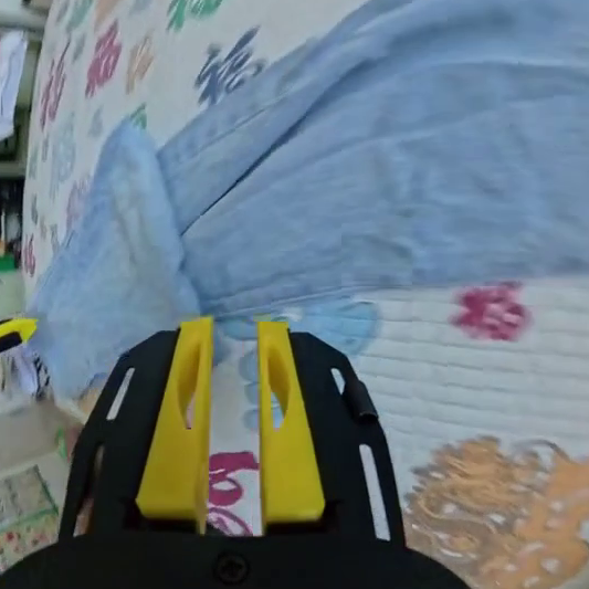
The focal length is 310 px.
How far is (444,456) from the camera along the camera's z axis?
0.236m

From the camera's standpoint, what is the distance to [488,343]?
217mm

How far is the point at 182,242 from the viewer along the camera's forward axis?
365mm

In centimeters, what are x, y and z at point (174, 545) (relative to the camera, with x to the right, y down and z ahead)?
(-2.0, 4.4, 4.1)

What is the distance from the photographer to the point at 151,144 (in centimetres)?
38.4

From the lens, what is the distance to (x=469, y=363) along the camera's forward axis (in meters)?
0.225

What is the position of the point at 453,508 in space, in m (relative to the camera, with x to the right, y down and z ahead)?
(0.156, 0.189, 0.230)

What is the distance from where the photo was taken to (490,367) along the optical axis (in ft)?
0.711

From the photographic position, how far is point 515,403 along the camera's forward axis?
0.676 ft

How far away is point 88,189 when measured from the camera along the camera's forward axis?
0.487 meters

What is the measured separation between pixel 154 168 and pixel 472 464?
19.11 inches

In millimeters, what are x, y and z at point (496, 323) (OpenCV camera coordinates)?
(154, 18, 213)

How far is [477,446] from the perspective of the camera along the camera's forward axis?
0.727 feet
